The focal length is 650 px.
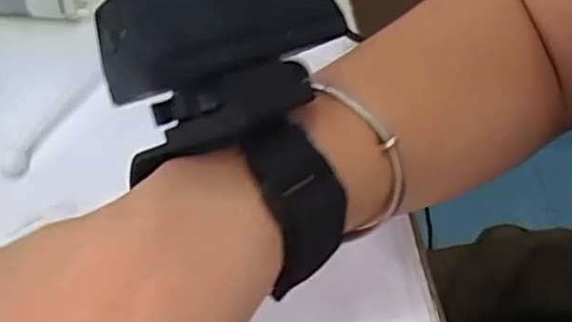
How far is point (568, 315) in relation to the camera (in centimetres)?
35.1

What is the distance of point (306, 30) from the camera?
0.19 meters

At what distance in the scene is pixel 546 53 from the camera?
0.27 metres

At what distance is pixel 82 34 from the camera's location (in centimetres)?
38.3

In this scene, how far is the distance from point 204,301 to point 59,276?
1.52 inches

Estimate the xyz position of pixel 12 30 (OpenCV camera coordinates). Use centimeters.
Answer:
(-16.3, -7.8, 38.0)

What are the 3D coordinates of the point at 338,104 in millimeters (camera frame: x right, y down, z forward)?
(17, -19, 215)

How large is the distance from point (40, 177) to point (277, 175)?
186 millimetres

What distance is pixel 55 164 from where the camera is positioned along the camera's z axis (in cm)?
32.7

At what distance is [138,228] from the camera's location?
0.17 metres

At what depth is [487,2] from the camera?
0.904ft

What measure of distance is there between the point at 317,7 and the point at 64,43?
0.23m

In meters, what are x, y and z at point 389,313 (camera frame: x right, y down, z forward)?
(0.045, 0.067, 0.295)

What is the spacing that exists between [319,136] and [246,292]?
58 mm

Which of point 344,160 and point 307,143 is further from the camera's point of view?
point 344,160

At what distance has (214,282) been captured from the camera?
0.18 m

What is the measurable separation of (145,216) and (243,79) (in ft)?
0.15

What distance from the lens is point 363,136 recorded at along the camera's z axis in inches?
8.42
